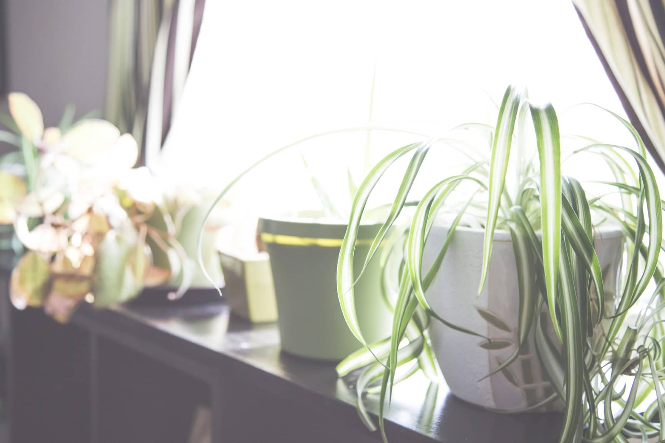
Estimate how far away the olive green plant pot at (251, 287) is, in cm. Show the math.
Edge pixels: (256, 254), (255, 323)
Actual size: about 10.4 cm
Apparent size = sqrt((256 - 255)^2 + (323 - 254)^2) = 69 px
Focal length: about 560 px
Distance = focal length * actual size / apparent size = 560 * 10.4 / 69 = 84.4 cm
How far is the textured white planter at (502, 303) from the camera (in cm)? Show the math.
Edge pixels: (421, 275), (619, 275)
Actual size: about 17.7 cm
Apparent size = 619 - 421 = 198 px
Distance = focal length * actual size / apparent size = 560 * 17.7 / 198 = 50.1 cm
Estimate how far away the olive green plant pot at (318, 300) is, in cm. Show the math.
Edge pixels: (324, 221), (324, 361)
Actual size: about 16.2 cm
Apparent size = 361 - 221 = 140 px
Distance = focal length * actual size / apparent size = 560 * 16.2 / 140 = 64.8 cm
